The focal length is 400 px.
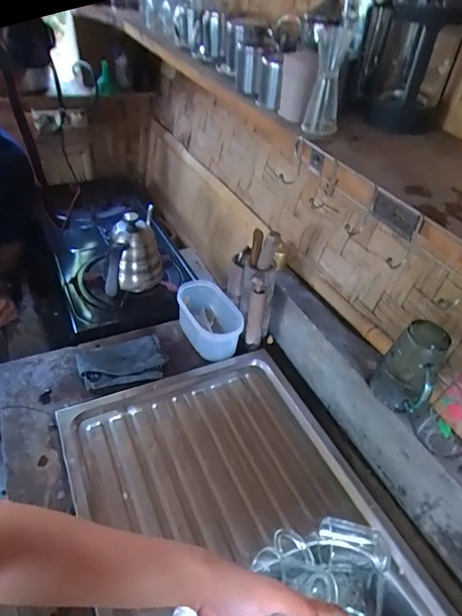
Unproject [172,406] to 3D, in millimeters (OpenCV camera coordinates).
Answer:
(-103, 175, 708)

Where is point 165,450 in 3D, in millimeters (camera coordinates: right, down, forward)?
(-108, 235, 658)

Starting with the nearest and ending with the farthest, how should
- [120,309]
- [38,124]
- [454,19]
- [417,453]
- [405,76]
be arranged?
[454,19], [405,76], [417,453], [120,309], [38,124]

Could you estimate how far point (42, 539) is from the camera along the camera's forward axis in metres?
0.335

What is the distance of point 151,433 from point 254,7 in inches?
34.73

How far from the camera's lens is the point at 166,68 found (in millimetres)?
1173

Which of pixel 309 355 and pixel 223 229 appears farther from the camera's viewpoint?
pixel 223 229

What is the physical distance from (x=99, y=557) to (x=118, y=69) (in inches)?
57.19

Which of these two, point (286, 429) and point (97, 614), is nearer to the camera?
point (97, 614)

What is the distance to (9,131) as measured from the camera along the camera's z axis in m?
1.088

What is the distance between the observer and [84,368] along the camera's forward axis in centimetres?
72.2

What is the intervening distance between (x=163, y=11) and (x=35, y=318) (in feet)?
2.449

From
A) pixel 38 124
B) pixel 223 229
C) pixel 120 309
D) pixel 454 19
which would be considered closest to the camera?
pixel 454 19

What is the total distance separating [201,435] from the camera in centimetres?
68.3

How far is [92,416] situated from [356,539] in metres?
0.446

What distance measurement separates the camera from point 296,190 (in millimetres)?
791

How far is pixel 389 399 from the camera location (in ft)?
1.998

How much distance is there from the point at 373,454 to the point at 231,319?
1.315ft

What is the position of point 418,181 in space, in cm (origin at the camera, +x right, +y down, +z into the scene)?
(19.7, -13.2, 41.9)

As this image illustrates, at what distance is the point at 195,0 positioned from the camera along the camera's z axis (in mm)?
825

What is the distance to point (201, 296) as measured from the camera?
0.857 meters

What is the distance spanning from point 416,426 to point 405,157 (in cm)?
37.3

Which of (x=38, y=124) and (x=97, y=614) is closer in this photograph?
(x=97, y=614)
